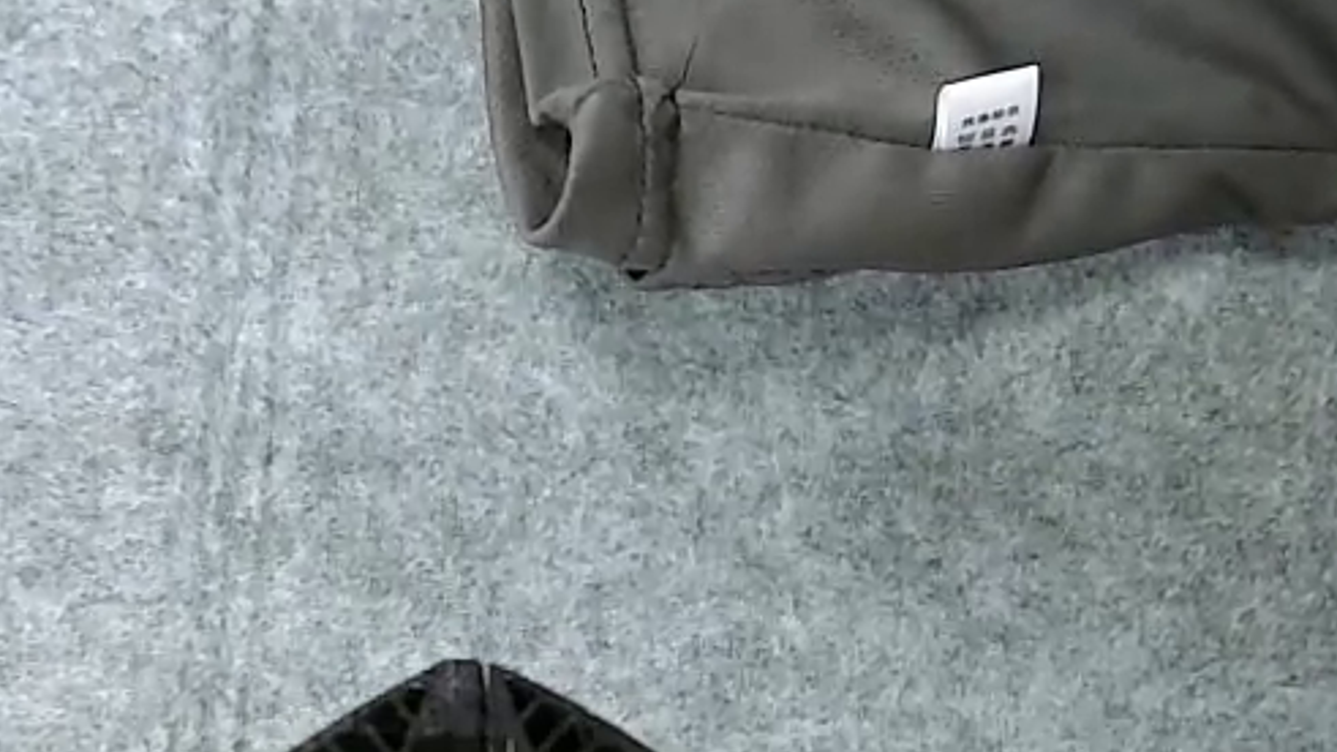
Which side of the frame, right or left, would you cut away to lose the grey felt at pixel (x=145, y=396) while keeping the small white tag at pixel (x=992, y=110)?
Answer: Left
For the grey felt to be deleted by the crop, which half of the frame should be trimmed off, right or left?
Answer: Left
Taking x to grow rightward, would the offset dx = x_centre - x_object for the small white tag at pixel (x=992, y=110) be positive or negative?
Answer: Negative
